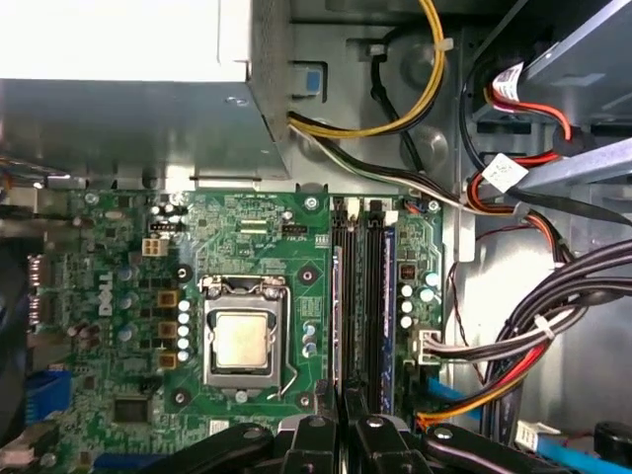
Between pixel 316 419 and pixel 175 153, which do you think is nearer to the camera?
pixel 316 419

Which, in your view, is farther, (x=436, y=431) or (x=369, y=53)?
(x=369, y=53)

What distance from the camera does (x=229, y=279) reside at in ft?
0.765

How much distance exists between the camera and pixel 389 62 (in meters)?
0.245

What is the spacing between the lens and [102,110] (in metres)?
0.116

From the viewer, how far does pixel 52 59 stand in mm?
93

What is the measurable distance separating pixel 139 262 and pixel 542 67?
228 mm

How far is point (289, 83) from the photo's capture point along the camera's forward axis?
22.5 centimetres

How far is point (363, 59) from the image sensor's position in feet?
0.805

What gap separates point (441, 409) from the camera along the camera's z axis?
0.644 feet

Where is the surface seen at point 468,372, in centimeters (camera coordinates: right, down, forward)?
(9.7, 8.2, 24.6)

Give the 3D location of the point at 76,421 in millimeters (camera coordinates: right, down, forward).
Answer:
(-144, 109, 235)

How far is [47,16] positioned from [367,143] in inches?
7.11

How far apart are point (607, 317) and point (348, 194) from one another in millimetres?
191

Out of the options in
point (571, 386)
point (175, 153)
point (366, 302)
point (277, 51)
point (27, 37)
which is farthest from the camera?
point (571, 386)

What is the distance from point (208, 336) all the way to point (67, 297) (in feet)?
0.298

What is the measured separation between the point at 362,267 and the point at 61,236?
173mm

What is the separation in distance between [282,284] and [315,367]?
0.176ft

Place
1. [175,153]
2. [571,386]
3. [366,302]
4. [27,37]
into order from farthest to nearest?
[571,386], [366,302], [175,153], [27,37]

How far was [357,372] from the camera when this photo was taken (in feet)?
0.749

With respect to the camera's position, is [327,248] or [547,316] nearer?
[547,316]

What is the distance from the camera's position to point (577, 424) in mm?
253

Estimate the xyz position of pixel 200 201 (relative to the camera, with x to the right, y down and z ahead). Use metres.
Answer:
(-0.068, -0.024, 0.235)
